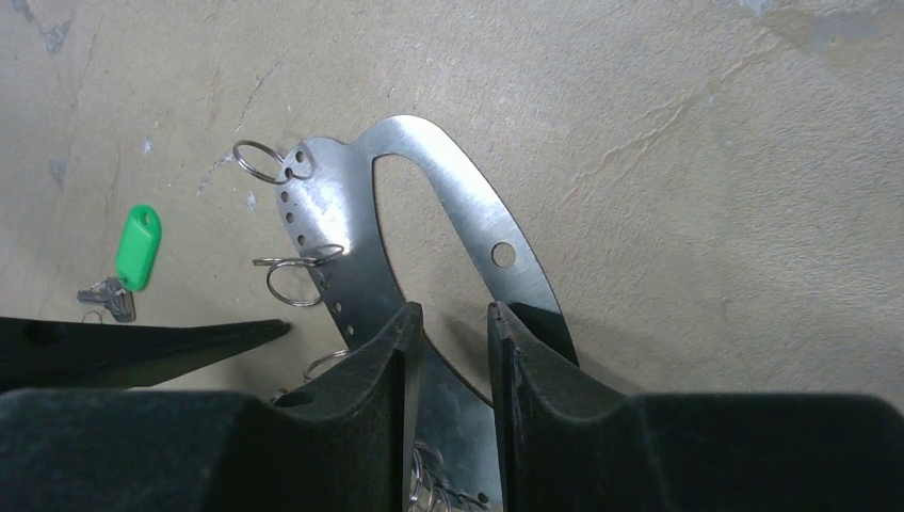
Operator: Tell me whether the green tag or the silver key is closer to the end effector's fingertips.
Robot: Considering the green tag and the silver key, the one nearest the gripper tips turns out to be the green tag.
